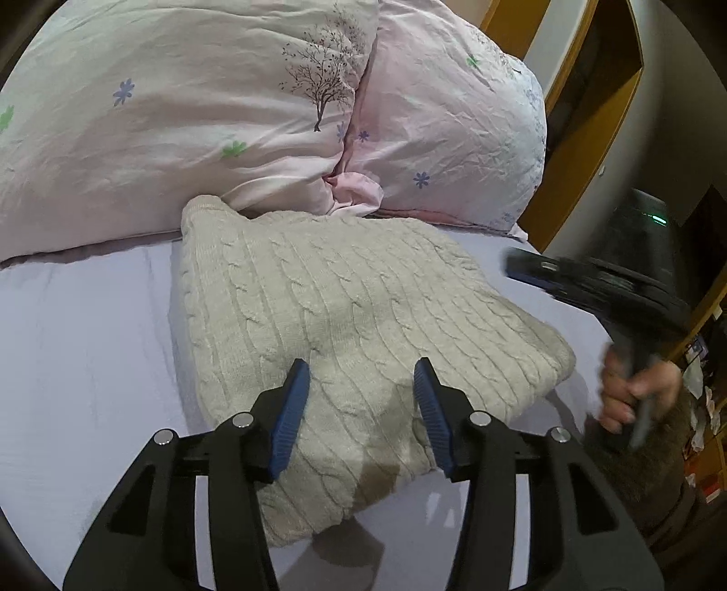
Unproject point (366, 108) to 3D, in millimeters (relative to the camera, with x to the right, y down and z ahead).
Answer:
(10, -241, 293)

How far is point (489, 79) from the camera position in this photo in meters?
0.28

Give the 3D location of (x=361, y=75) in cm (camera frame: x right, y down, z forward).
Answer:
(0.3, -26.6, 25.3)

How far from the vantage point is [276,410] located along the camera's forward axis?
0.08 m

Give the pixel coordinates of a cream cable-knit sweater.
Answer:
[346, 314]

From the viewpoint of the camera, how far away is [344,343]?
5.36 inches

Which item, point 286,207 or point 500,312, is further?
point 286,207

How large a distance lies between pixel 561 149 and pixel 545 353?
2051 mm

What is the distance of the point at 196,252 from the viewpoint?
138 mm

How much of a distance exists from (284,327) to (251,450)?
6.1 centimetres

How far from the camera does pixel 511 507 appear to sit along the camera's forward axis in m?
0.04

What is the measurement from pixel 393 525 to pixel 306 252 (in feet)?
0.54

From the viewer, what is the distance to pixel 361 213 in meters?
0.33

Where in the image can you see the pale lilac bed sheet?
[82, 364]

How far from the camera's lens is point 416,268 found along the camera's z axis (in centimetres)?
20.4

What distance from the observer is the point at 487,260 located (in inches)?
16.13

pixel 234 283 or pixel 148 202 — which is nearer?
pixel 234 283

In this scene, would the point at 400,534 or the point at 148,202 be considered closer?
the point at 400,534

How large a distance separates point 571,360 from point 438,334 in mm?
126
